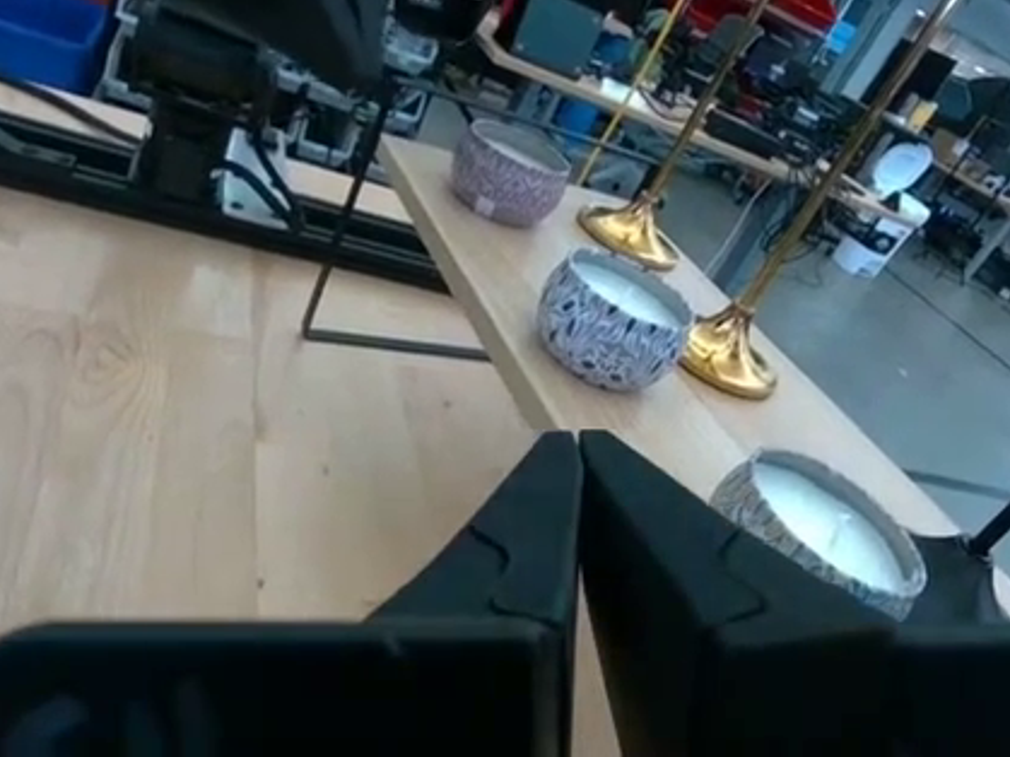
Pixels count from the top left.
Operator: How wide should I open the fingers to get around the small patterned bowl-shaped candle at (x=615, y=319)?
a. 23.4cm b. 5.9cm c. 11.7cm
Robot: b.
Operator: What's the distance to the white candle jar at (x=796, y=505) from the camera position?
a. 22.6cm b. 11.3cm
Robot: a.
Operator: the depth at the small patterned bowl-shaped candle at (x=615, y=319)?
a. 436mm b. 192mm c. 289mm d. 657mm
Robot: c.
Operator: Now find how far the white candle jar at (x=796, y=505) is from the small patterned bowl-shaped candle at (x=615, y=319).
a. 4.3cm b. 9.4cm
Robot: b.
